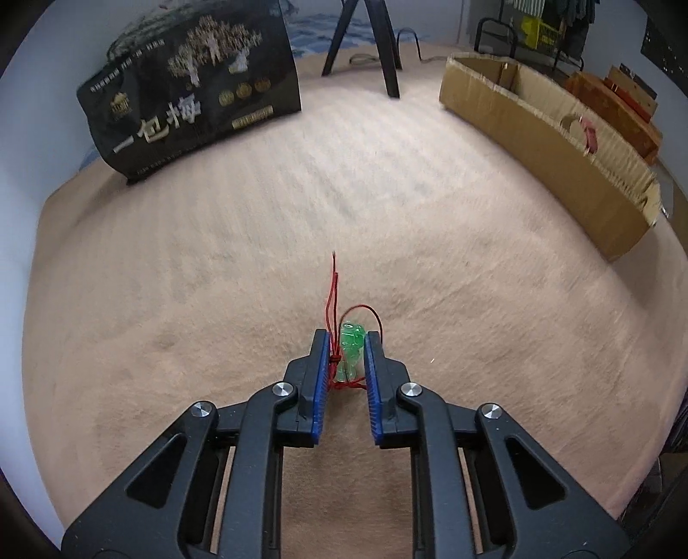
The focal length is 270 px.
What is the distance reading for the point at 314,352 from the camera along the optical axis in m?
0.100

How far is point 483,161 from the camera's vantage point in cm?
20.1

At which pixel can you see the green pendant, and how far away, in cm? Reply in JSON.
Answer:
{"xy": [351, 353], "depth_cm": 12.1}

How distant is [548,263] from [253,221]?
21.7cm

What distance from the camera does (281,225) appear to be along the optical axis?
176mm

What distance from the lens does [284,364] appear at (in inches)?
5.22

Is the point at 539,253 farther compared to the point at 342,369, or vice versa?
the point at 539,253

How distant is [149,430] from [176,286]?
0.337 ft

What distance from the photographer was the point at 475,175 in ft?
0.631

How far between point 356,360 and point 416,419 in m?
0.055

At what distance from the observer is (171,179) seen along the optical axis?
0.217 meters

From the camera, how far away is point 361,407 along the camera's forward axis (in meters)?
0.120

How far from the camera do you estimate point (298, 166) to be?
0.674ft

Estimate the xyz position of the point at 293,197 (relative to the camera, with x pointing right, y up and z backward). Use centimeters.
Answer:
(-3.8, 5.5, -18.8)

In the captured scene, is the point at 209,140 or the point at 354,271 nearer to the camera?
the point at 354,271

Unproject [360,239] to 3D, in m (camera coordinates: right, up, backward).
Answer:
(0.010, 0.020, -0.167)

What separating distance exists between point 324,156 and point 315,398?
191 mm

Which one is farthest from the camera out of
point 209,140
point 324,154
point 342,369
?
point 209,140
